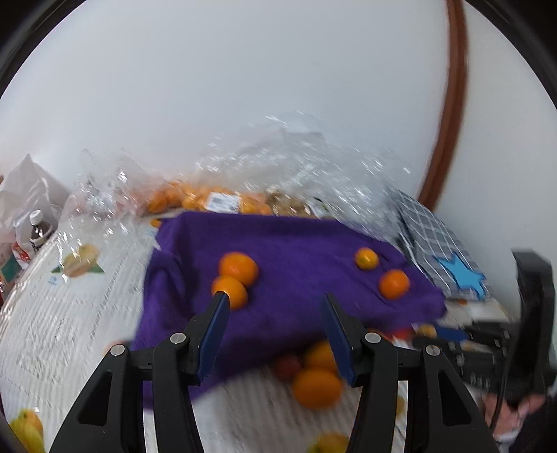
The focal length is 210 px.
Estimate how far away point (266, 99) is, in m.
0.375
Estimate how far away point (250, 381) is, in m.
0.142
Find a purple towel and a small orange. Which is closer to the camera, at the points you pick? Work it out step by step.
Purple towel: pixel (304, 258), depth ≈ 30.0 cm
Small orange: pixel (225, 283), depth ≈ 19.1 cm
Comparison: 19.1 < 30.0
Answer: small orange
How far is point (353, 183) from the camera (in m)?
0.390
